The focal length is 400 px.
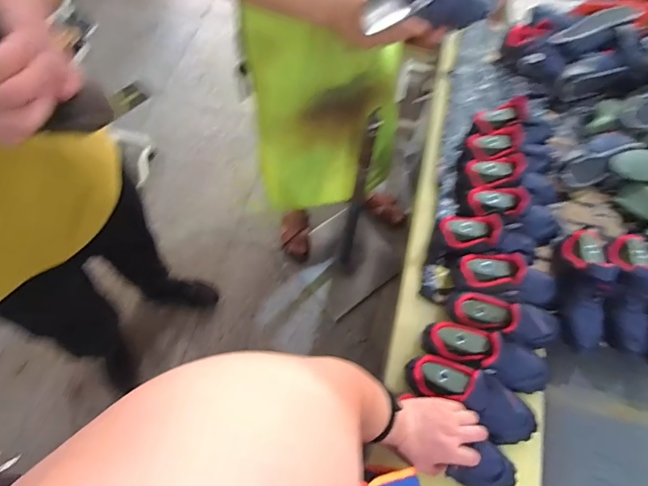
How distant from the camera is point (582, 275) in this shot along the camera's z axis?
0.698 meters

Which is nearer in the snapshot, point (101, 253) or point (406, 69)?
point (101, 253)

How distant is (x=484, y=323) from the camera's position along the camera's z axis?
2.122ft

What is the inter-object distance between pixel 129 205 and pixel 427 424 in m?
0.856

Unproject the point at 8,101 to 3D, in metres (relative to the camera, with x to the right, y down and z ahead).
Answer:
(-0.253, -0.113, 0.318)

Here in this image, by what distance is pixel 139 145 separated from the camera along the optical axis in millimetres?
1702

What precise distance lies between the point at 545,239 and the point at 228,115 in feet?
5.127

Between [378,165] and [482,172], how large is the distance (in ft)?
1.534

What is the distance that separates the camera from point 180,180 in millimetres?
1670

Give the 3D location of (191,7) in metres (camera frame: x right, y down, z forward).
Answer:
(-0.666, -1.179, 1.987)

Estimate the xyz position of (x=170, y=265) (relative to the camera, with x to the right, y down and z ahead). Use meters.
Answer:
(-0.592, 0.088, 1.534)

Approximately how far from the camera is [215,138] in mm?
1851

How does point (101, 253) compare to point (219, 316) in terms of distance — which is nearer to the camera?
point (101, 253)

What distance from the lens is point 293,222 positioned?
159.6 centimetres

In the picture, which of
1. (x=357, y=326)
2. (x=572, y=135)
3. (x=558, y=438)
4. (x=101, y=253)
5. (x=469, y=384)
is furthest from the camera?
(x=357, y=326)

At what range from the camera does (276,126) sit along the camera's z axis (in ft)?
3.040

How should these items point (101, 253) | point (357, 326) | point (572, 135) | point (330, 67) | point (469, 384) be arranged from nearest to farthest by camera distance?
point (469, 384) → point (330, 67) → point (572, 135) → point (101, 253) → point (357, 326)

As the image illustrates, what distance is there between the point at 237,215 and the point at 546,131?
3.767 feet

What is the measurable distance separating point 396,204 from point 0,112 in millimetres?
1430

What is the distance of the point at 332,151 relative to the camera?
3.658ft

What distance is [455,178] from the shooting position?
2.768 feet

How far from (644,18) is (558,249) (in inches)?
26.09

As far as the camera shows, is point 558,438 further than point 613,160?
No
